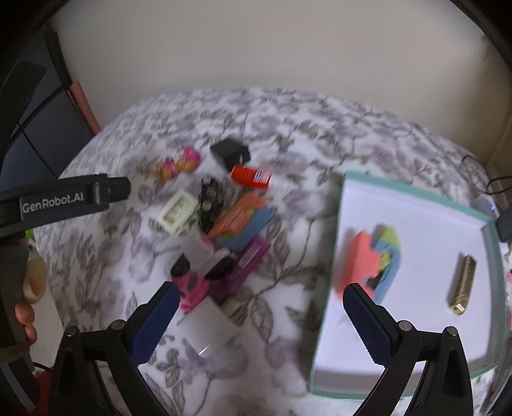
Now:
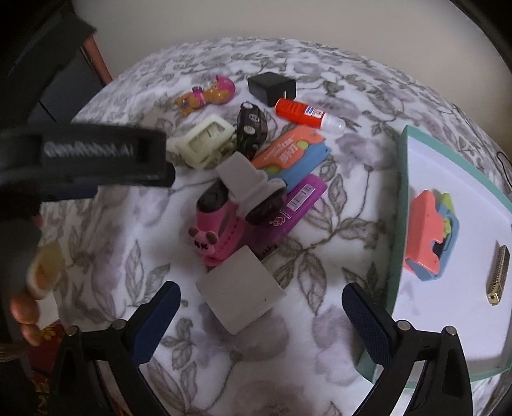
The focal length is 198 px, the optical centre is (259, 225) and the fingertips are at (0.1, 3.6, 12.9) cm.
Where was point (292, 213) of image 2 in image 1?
[243, 268]
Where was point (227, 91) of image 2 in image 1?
[193, 161]
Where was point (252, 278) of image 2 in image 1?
[212, 319]
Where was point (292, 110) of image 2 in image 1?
[244, 178]
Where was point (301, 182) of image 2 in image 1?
[249, 243]
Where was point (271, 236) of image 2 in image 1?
[228, 287]
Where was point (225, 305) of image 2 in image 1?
[196, 338]
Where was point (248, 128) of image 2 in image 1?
[205, 204]
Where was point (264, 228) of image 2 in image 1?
[222, 282]
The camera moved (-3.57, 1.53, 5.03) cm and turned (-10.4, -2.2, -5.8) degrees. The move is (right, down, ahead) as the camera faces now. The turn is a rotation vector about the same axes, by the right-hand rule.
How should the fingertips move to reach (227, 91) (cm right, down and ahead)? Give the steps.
In image 1: (193, 161)
Lens distortion: too large to triangulate
Estimated depth ≈ 19.9 cm
Right of the camera ≈ -4.0 cm
Down from the camera ≈ -16.4 cm
From the fingertips = (right, down, depth) - fingertips = (-4.0, -16.4, 19.9) - (0.1, 3.6, 12.9) = (-4.1, -20.0, 7.0) cm
Is that point where the fingertips would close? no
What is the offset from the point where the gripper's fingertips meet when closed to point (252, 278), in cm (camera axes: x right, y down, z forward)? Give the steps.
In image 1: (212, 319)
Lens distortion: too large to triangulate
Estimated depth ≈ 11.6 cm
Right of the camera = (x - centre x) * depth / focal length = (252 - 259) * 11.6 / 198 = -0.4 cm
Down from the camera = (y - centre y) * depth / focal length = (278 - 225) * 11.6 / 198 = 3.1 cm
From the fingertips = (right, down, depth) - fingertips = (-0.4, 3.1, 11.6) - (0.1, 3.6, 12.9) = (-0.5, -0.5, -1.3) cm
Is that point where the fingertips would close? yes
